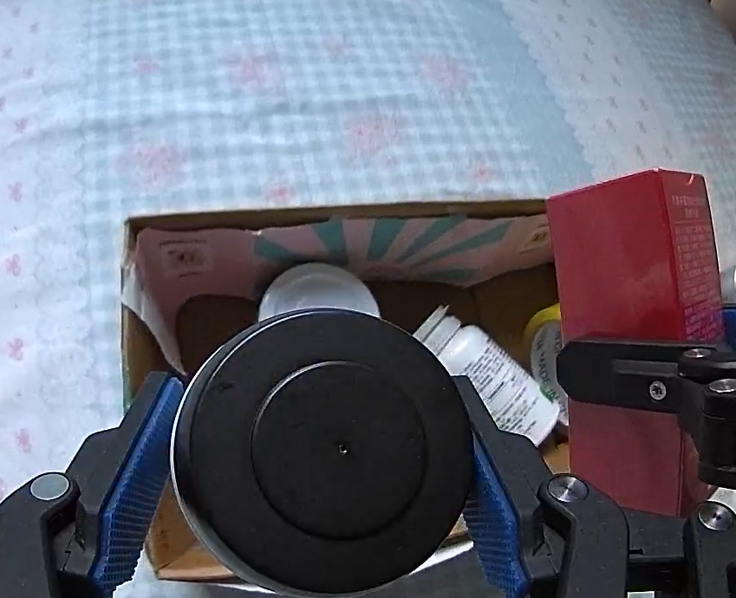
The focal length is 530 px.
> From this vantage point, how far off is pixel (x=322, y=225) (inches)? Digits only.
11
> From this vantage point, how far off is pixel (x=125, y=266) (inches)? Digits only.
9
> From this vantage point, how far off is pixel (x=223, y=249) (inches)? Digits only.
11
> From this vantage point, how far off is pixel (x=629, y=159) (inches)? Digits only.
19
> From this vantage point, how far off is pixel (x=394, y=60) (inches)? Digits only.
18
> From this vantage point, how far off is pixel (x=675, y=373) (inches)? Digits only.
5
